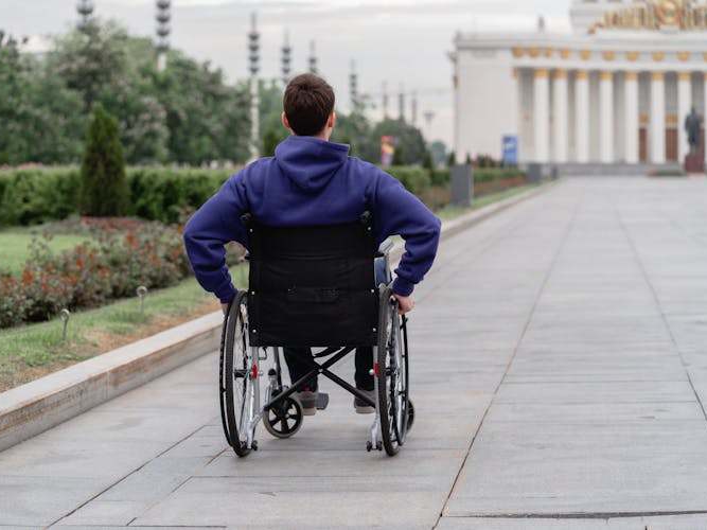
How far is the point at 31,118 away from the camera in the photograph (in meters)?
43.7

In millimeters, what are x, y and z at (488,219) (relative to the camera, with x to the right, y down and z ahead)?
(3274, -1096, 34787)

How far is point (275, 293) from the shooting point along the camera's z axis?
6348 mm

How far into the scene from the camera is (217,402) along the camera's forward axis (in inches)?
329

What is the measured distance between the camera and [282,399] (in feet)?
22.1

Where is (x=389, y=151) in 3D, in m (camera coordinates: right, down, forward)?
(1.79, -5.66, 70.96)

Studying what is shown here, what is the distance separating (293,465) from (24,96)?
38.7 m

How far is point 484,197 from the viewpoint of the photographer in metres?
50.1

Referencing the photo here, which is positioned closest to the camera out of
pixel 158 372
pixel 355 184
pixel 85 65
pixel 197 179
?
pixel 355 184

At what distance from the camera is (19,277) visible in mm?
14277

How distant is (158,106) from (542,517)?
56.4m

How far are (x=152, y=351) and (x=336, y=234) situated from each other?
343 centimetres

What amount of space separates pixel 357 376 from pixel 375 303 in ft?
2.06

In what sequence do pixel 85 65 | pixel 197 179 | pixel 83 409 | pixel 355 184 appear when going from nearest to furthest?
pixel 355 184, pixel 83 409, pixel 197 179, pixel 85 65

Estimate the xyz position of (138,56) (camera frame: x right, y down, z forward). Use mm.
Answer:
(-10729, -10386, 71139)

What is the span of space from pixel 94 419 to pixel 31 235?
15332 mm

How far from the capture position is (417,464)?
6.40 metres

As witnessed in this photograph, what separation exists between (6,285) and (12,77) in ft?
99.0

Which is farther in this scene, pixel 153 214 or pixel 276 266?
pixel 153 214

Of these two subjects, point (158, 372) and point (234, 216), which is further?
point (158, 372)

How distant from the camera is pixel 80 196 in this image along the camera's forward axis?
83.6ft

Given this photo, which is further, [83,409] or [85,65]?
[85,65]

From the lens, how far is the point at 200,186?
83.2 ft
